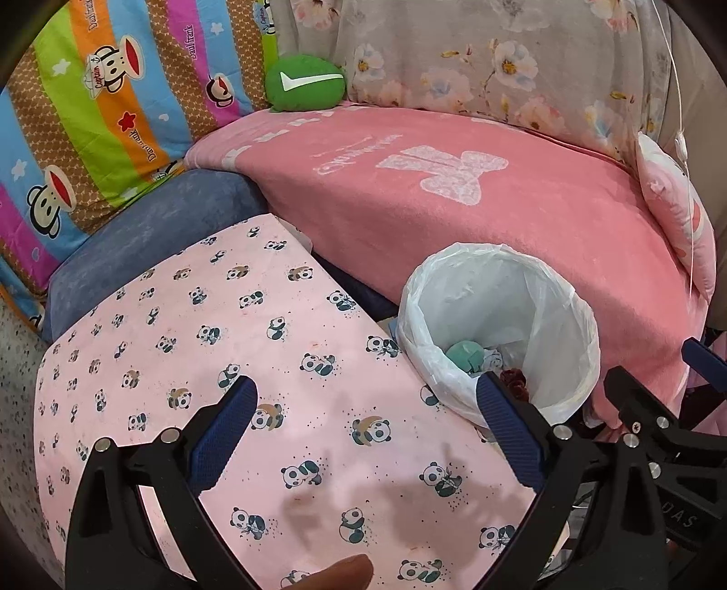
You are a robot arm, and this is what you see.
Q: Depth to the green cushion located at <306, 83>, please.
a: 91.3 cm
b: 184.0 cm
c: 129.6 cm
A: a
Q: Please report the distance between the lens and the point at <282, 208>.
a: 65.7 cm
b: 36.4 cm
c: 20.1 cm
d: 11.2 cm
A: a
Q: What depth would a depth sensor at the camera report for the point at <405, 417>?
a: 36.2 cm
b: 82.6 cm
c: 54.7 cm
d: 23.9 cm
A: d
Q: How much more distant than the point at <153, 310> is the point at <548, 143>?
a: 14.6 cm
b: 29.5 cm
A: b
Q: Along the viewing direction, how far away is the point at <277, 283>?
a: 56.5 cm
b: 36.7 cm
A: b
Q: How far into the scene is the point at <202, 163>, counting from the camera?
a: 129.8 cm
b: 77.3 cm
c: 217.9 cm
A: b
